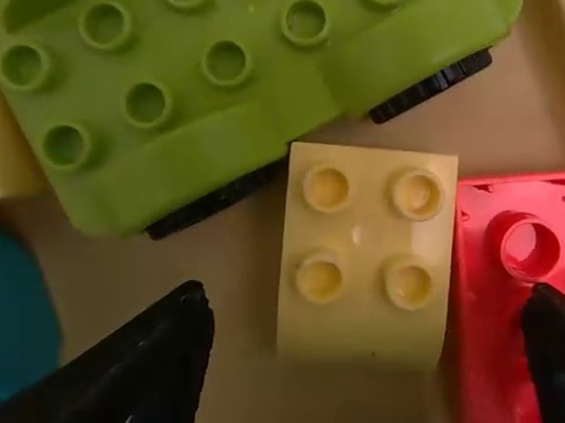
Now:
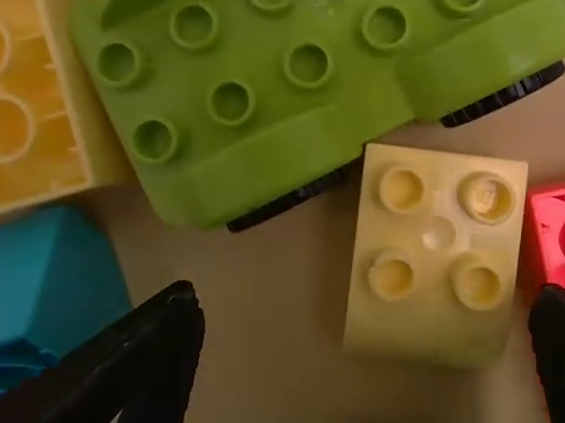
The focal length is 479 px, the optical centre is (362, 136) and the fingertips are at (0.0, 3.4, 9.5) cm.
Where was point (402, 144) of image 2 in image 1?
[328, 142]
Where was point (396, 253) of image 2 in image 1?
[324, 254]
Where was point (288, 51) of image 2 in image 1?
[205, 49]
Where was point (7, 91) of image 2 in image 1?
out of view
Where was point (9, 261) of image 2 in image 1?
out of view
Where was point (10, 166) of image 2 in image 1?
out of view
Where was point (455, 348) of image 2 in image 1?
[392, 348]
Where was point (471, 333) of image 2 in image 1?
[406, 332]
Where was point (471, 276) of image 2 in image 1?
[402, 276]
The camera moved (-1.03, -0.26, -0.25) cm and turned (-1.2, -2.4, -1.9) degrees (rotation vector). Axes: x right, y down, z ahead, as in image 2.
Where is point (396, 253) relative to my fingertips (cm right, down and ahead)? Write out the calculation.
In image 1: (324, 254)
Lens distortion: small
Corrected for the turn = (324, 254) rotated by (1.2, 2.4, 1.9) degrees = (341, 242)
Parallax in x = 341 - 396 = -55 px
Pixels from centre = 341 - 362 = -21 px
Depth = (focal length * move right - pixels from centre * move ahead) / parallax = (479 * (-1.03) - (-21) * (-0.25)) / (-55) = (-493.37 - 5.25) / (-55) = -498.62 / (-55) = 9.1 cm
Right of the camera = (x - centre x) * depth / focal length = (396 - 362) * 9.1 / 479 = 0.6 cm
Down from the camera = (y - centre y) * depth / focal length = (253 - 136) * 9.1 / 479 = 2.2 cm
From the fingertips = (right, down, depth) - fingertips = (0.6, 2.2, 9.1) - (0.0, 3.4, 9.5) = (0.6, -1.2, -0.4) cm
Between the fingers? maybe
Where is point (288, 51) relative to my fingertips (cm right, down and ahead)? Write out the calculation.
In image 1: (205, 49)
Lens distortion: small
Corrected for the turn = (205, 49) rotated by (1.2, 2.4, 1.9) degrees = (229, 35)
Parallax in x = 229 - 288 = -59 px
Pixels from centre = 229 - 362 = -133 px
Depth = (focal length * move right - pixels from centre * move ahead) / parallax = (479 * (-1.03) - (-133) * (-0.25)) / (-59) = (-493.37 - 33.25) / (-59) = -526.62 / (-59) = 8.9 cm
Right of the camera = (x - centre x) * depth / focal length = (288 - 362) * 8.9 / 479 = -1.4 cm
Down from the camera = (y - centre y) * depth / focal length = (51 - 136) * 8.9 / 479 = -1.6 cm
From the fingertips = (right, down, depth) - fingertips = (-1.4, -1.6, 8.9) - (0.0, 3.4, 9.5) = (-1.4, -5.0, -0.6) cm
Between the fingers? no
